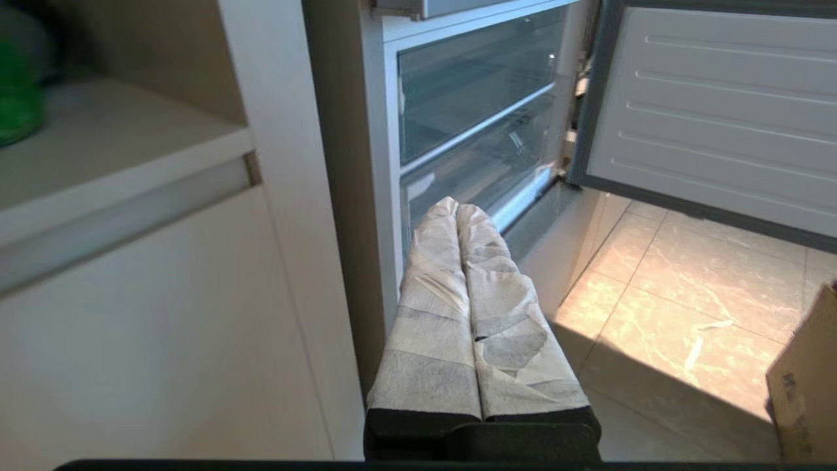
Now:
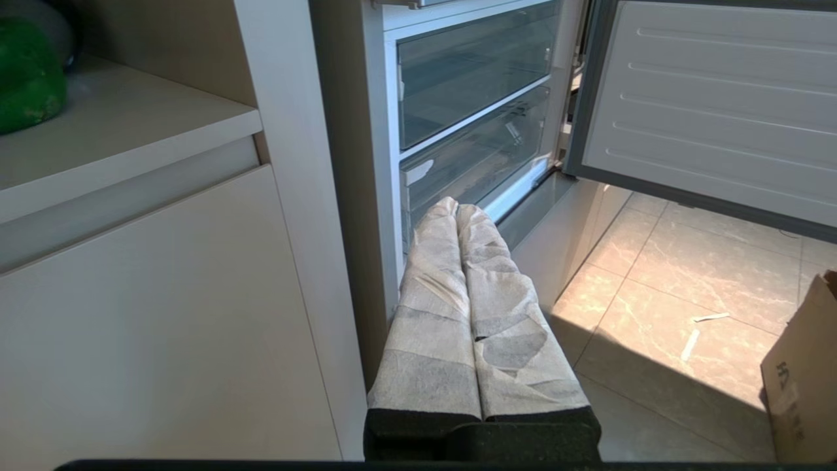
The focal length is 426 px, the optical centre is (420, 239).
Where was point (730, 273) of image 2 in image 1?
[733, 279]
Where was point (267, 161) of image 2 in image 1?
[258, 181]
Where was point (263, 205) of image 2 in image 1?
[254, 229]
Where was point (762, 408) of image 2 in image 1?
[768, 419]
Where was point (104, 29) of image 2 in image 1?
[89, 38]
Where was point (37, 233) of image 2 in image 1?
[2, 270]
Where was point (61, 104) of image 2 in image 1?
[38, 122]
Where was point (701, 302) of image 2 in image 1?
[704, 310]
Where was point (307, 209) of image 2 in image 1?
[302, 229]
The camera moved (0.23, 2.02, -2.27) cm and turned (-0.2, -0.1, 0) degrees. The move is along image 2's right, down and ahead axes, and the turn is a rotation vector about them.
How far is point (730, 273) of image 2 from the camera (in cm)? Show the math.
In image 1: (733, 279)
Lens distortion: small
Corrected for the turn = (733, 279) rotated by (0.2, 0.1, 0) degrees = (734, 278)
Disparity in y = 278 - 273 = 5 px, too small to triangulate
Estimated depth ≈ 173.0 cm
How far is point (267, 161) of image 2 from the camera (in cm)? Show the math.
In image 1: (258, 181)
Lens distortion: small
Corrected for the turn = (258, 181) rotated by (0.2, 0.1, 0) degrees = (259, 180)
Disparity in y = 180 - 161 = 19 px
Pixels from centre = 180 - 239 = -59 px
Depth = (focal length × move down - pixels from centre × move ahead) / disparity = (426 × 2.02 - (-59) × (-2.27)) / 19 = (860.52 - 133.93) / 19 = 726.59 / 19 = 38.2 cm
